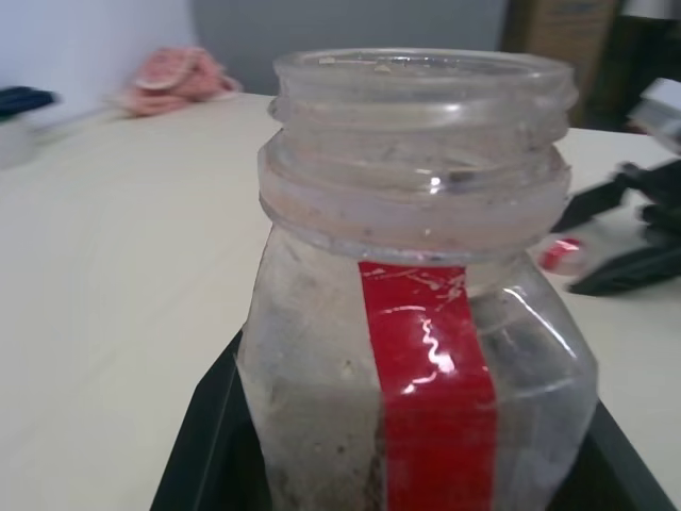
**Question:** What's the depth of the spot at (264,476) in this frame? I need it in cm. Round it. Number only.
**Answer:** 6

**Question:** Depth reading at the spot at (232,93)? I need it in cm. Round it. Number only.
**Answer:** 74

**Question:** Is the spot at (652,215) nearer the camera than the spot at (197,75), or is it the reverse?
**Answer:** spot at (652,215)

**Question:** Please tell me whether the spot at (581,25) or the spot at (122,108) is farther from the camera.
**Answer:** spot at (581,25)

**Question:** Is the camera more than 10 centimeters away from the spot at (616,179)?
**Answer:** yes

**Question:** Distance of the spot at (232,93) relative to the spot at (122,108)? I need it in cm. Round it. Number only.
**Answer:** 18

